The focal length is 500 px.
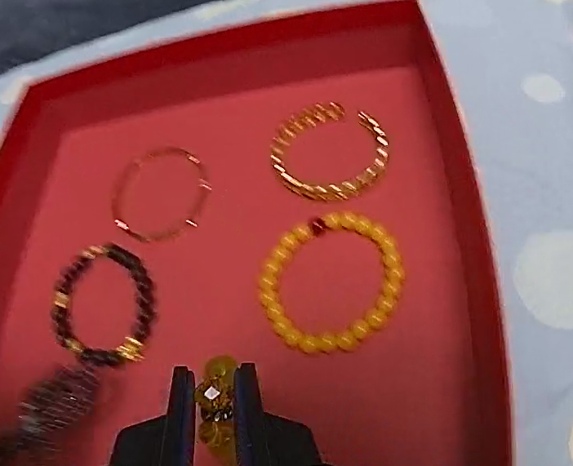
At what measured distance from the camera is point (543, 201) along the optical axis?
0.209m

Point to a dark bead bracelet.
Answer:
(58, 315)

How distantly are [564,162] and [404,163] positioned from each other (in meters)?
0.081

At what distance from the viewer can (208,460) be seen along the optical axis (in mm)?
182

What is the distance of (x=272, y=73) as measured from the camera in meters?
0.277

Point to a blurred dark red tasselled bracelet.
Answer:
(52, 408)

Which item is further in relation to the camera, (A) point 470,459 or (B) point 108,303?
(B) point 108,303

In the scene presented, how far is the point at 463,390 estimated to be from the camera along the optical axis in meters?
0.175

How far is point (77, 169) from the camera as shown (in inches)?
11.50

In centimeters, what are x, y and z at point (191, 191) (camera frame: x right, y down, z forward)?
(-4.9, -2.2, 25.8)

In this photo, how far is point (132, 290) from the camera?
9.22 inches

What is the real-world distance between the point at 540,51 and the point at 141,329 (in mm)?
267

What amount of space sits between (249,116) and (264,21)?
2.16 inches

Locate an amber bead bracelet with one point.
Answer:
(215, 405)

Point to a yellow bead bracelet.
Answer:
[268,288]

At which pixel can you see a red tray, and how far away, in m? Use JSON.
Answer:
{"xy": [463, 166], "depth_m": 0.185}

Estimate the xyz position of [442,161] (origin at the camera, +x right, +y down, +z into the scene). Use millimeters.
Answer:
(75, -34, 231)

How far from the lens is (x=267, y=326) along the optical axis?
0.209 metres

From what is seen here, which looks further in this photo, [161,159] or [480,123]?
[161,159]

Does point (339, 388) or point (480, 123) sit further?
point (480, 123)

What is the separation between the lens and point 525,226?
0.205 m

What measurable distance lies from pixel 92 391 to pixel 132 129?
0.548ft
